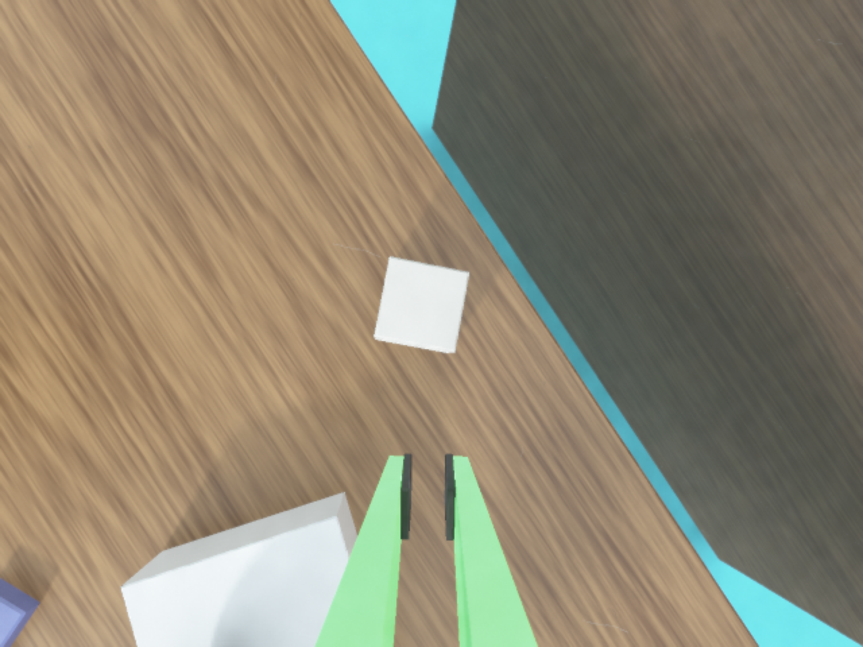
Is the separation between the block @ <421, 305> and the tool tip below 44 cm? yes
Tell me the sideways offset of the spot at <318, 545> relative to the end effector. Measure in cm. left by 5.9 cm
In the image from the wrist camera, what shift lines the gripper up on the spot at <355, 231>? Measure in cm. left by 4.8 cm, up by 3.0 cm
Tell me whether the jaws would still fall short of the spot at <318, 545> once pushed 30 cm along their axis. no
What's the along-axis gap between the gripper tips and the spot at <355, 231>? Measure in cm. around 26.9 cm
